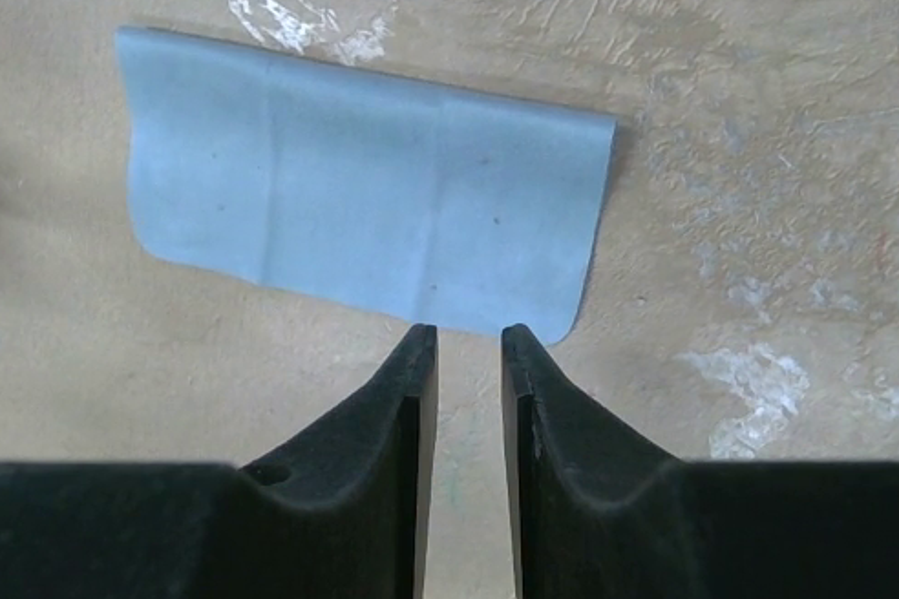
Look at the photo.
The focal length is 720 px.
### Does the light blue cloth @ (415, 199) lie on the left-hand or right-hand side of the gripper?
For the light blue cloth @ (415, 199), it's left.

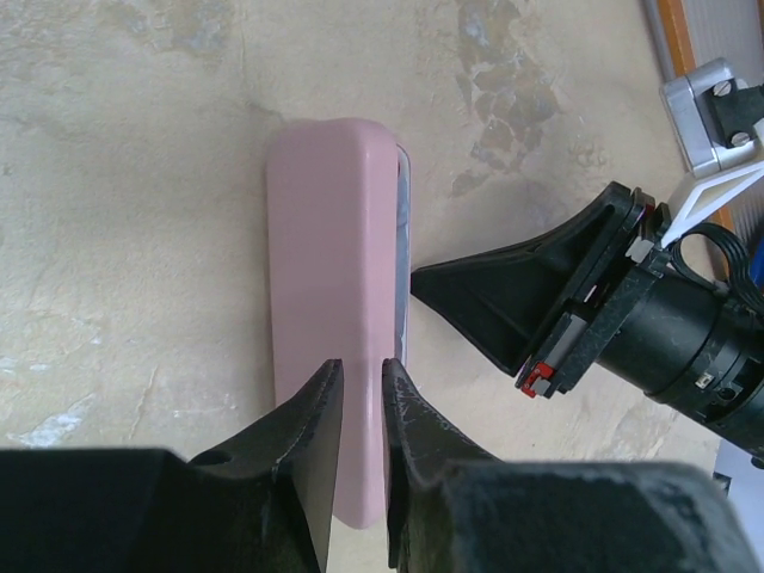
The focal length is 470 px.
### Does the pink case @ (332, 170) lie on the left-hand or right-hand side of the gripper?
For the pink case @ (332, 170), it's left.

